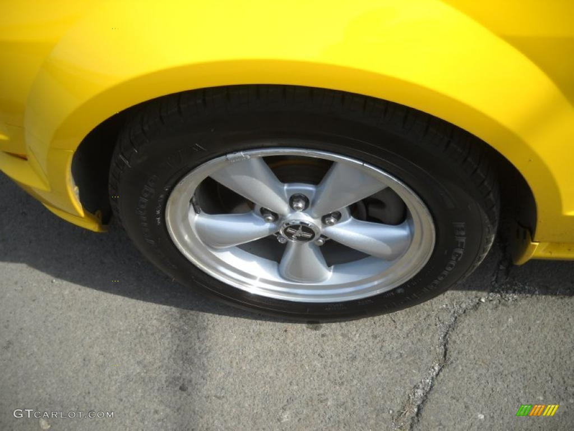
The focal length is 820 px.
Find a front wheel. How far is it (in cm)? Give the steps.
Pixel: (302, 197)
Opposite edges: (110, 177), (495, 220)
Apparent size = √((495 - 110)² + (220 - 177)²) = 387 px
Physical size ≈ 64.2 cm
Distance from the camera = focal length × physical size / apparent size = 820 × 64.2 / 387 = 136.0 cm
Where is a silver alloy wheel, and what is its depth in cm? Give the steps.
Pixel: (301, 229)
Opposite edges: (165, 212), (434, 242)
Apparent size = √((434 - 165)² + (242 - 212)²) = 271 px
Physical size ≈ 47.5 cm
Distance from the camera = focal length × physical size / apparent size = 820 × 47.5 / 271 = 143.7 cm
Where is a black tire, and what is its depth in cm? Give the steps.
Pixel: (316, 128)
Opposite edges: (115, 157), (497, 200)
Apparent size = √((497 - 115)² + (200 - 157)²) = 384 px
Physical size ≈ 58.5 cm
Distance from the camera = focal length × physical size / apparent size = 820 × 58.5 / 384 = 124.9 cm
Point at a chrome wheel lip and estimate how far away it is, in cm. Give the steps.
Pixel: (296, 290)
Opposite edges: (167, 225), (429, 256)
Apparent size = √((429 - 167)² + (256 - 225)²) = 264 px
Physical size ≈ 47.3 cm
Distance from the camera = focal length × physical size / apparent size = 820 × 47.3 / 264 = 146.9 cm
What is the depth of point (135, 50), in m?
1.167
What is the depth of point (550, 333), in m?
1.600
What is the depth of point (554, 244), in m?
1.378
